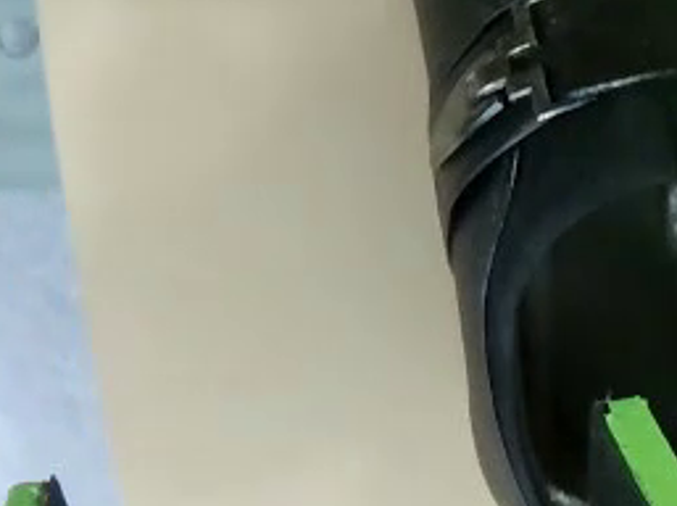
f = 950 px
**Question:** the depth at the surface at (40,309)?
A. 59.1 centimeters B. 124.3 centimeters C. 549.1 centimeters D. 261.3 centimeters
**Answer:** B

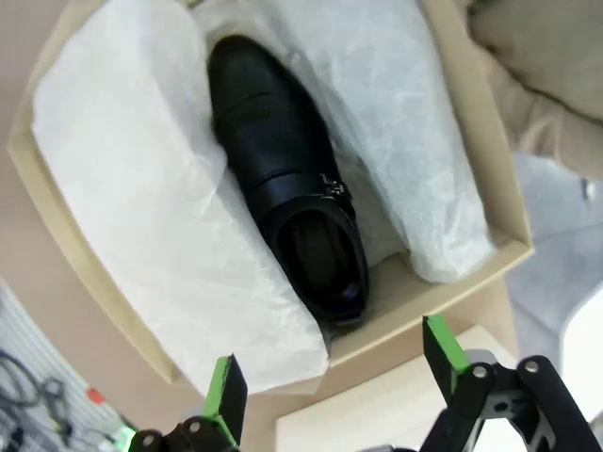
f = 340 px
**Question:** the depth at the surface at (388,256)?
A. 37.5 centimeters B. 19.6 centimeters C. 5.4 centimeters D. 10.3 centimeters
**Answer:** A

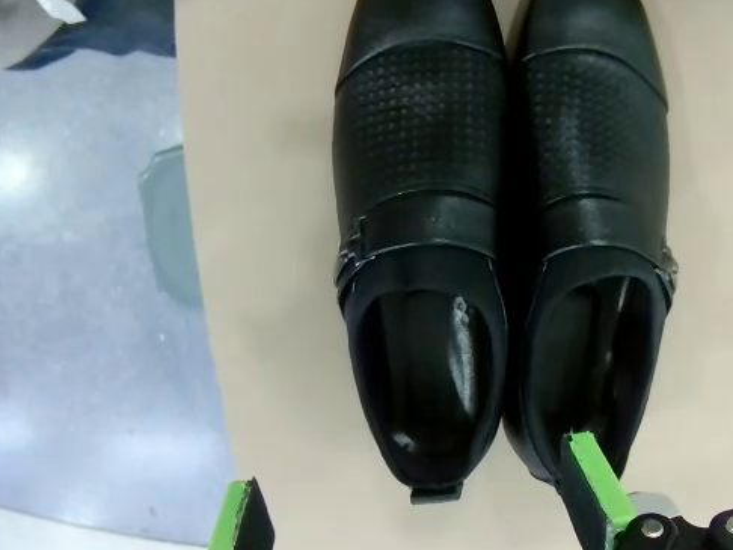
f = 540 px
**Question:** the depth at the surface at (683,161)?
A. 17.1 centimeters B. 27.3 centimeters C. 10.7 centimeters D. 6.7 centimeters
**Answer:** B

